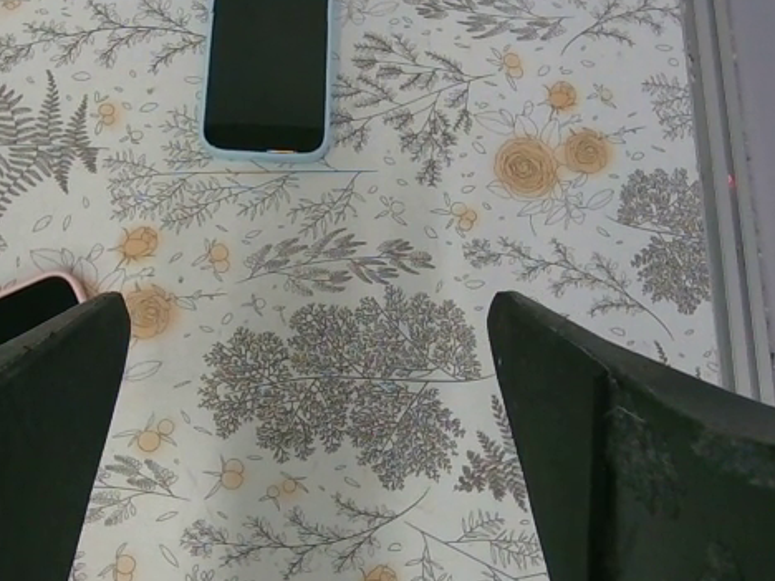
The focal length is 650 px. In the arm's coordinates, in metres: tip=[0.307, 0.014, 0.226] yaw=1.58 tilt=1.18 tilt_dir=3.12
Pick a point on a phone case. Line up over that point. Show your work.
Phone case: pixel (75, 285)
Where the gripper would land: (281, 381)
Error right in the picture ≈ -0.112 m
Error up in the picture ≈ 0.049 m
Picture right, in the arm's axes = (cos(yaw), sin(yaw)) = (cos(1.58), sin(1.58)) = (-0.009, 1.000)
Picture up, in the arm's axes = (-sin(yaw), cos(yaw)) = (-1.000, -0.009)
Move = error right × picture right + error up × picture up = -0.112 × (-0.009, 1.000) + 0.049 × (-1.000, -0.009) = (-0.048, -0.112) m
Goal = tip + move = (0.307, 0.014) + (-0.048, -0.112) = (0.259, -0.098) m
Distance to move = √((-0.048)² + (-0.112)²) = 0.122 m
Lined up already (within 0.02 m)? 0.122 ≥ 0.02, so no
